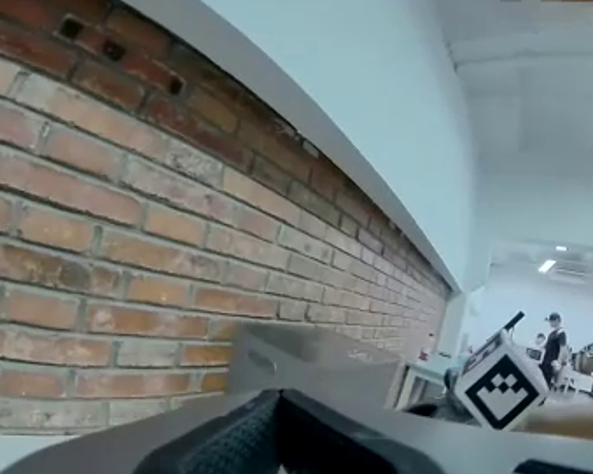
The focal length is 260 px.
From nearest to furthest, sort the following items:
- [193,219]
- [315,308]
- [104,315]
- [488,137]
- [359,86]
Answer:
1. [104,315]
2. [193,219]
3. [359,86]
4. [315,308]
5. [488,137]

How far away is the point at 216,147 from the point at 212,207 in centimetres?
11.4

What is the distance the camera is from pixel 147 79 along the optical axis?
36.8 centimetres

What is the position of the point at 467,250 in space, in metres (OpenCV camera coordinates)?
(1.691, 0.110, 2.394)

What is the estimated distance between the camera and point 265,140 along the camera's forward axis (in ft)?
1.86

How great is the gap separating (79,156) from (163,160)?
0.13 meters

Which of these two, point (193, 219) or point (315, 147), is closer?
point (193, 219)

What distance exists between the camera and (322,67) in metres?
0.48

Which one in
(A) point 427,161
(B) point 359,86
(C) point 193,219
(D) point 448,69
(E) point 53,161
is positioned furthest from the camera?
(D) point 448,69

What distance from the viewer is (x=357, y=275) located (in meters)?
0.94

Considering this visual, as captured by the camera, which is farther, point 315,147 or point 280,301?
point 315,147

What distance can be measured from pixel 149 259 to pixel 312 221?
432mm

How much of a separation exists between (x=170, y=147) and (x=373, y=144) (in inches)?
18.81

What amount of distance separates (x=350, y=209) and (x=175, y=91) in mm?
612

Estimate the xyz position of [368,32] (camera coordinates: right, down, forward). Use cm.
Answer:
(19.8, -55.1, 62.0)

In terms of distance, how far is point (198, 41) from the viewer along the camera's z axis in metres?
0.36

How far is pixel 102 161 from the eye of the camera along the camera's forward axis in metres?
0.33

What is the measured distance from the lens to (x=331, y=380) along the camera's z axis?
0.38 meters

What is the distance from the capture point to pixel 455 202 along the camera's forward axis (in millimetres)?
1592

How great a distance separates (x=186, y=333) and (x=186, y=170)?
29.9cm

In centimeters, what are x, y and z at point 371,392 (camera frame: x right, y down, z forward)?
(16.3, 32.2, 49.1)

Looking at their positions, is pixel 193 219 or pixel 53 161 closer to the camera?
pixel 53 161

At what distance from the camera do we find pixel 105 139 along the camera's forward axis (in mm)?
331
